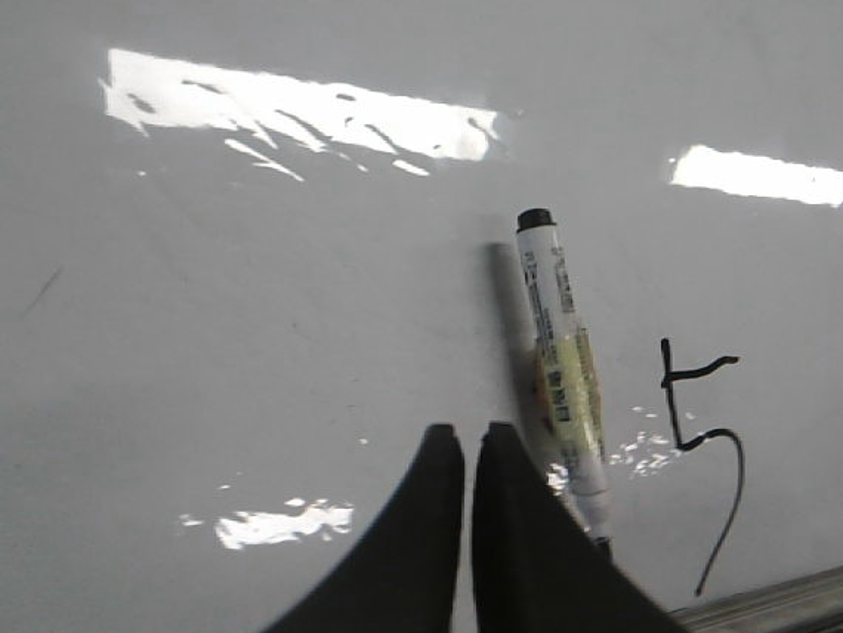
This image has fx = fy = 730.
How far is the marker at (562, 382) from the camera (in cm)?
27.7
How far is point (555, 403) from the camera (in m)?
0.265
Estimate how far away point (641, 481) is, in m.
0.293
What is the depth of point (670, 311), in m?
0.319
